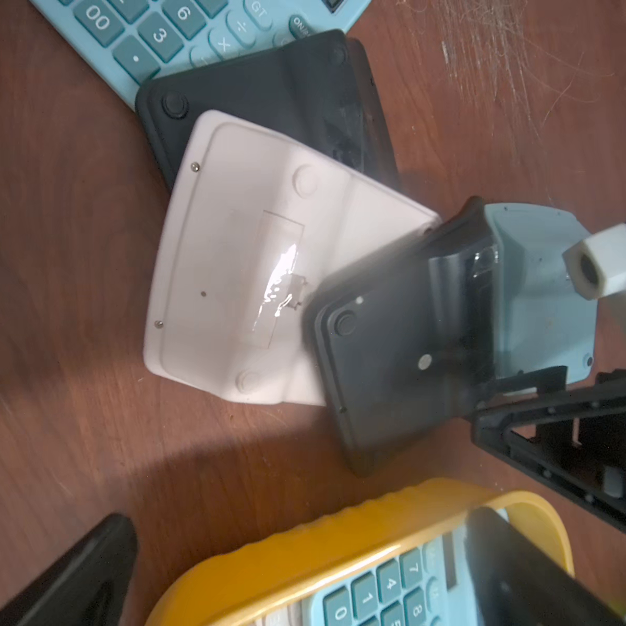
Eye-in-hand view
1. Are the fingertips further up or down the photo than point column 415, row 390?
down
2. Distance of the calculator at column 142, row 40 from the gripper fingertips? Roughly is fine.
8 inches
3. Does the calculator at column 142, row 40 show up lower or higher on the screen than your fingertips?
higher
